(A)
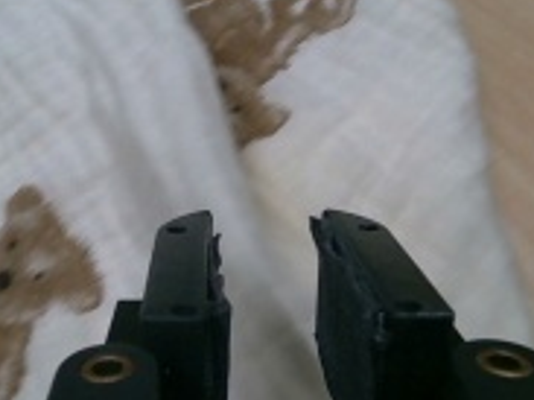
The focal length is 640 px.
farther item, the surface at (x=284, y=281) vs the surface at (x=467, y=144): surface at (x=467, y=144)
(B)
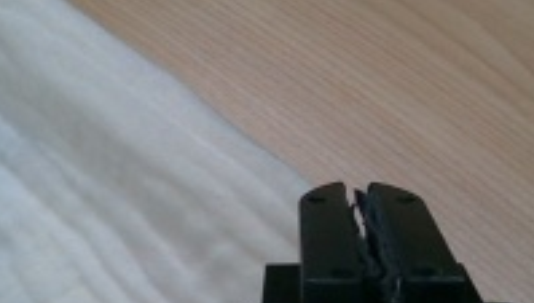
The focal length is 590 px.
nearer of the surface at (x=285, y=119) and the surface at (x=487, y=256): surface at (x=487, y=256)
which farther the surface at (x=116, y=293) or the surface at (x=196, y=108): surface at (x=196, y=108)
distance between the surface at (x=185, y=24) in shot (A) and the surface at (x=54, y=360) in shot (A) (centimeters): 11
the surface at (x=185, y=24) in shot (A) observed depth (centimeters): 20
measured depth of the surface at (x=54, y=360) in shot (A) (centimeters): 14
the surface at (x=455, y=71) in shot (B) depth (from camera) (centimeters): 19
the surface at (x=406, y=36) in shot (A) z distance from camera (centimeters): 20
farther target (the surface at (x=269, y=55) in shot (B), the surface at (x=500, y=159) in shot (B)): surface at (x=269, y=55) in shot (B)
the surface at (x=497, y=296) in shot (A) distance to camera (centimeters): 15
